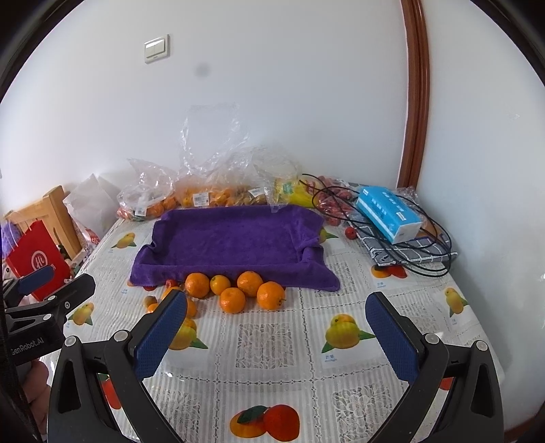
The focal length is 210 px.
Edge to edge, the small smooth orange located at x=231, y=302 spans 4.0 cm.
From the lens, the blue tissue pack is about 39.4 cm away.
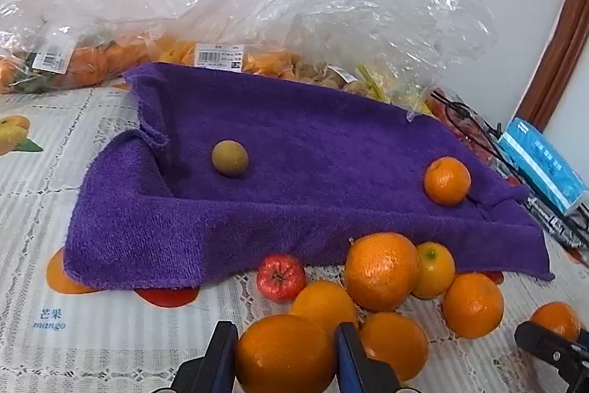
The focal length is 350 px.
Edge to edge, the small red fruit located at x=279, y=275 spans 2.4 cm.
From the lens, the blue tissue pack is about 41.7 cm away.
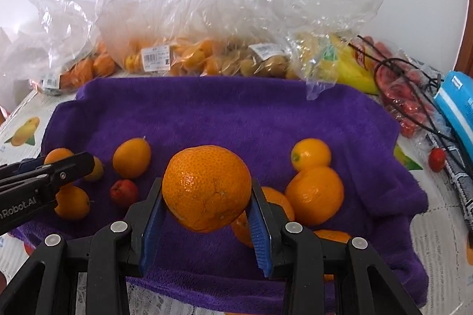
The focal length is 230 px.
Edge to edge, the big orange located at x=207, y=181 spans 4.1 cm.
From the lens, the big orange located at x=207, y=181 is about 9.3 cm away.
